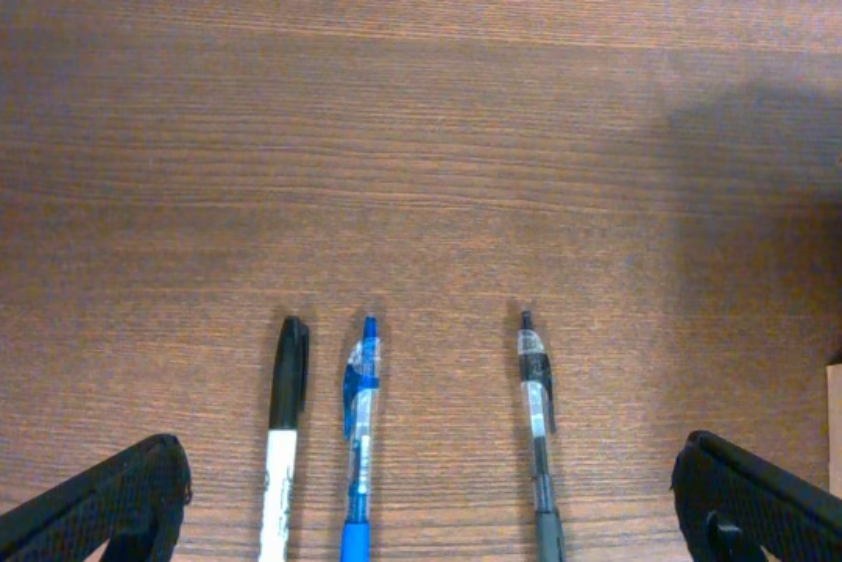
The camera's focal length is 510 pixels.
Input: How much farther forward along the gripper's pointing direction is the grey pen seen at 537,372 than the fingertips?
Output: Around 11.8 cm.
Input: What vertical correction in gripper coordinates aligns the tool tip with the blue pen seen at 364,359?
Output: Down 6.0 cm.
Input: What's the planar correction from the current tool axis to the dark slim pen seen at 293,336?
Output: Left 6.6 cm and down 5.2 cm.
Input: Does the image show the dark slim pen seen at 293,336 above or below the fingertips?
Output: Above.
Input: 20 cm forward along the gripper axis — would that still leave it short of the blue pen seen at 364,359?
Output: No.
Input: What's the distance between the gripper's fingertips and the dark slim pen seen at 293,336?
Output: Around 15.1 cm.
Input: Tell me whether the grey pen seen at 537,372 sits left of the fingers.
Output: No.
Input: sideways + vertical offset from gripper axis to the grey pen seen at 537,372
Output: Right 4.5 cm and down 6.6 cm.
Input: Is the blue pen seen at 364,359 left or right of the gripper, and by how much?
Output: Left 3.3 cm.
